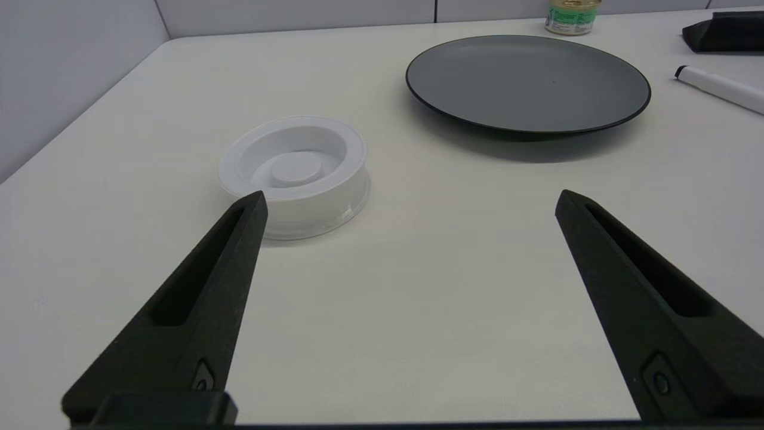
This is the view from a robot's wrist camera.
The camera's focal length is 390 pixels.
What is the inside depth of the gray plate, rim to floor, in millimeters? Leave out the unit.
17
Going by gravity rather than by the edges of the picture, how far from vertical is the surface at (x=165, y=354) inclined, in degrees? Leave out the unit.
80
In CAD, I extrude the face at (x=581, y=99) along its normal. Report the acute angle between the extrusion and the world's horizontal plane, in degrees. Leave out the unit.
85
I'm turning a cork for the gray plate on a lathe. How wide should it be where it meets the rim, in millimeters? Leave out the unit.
202
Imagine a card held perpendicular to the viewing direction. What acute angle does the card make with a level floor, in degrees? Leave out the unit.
48
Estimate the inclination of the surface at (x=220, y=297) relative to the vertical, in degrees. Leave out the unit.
1
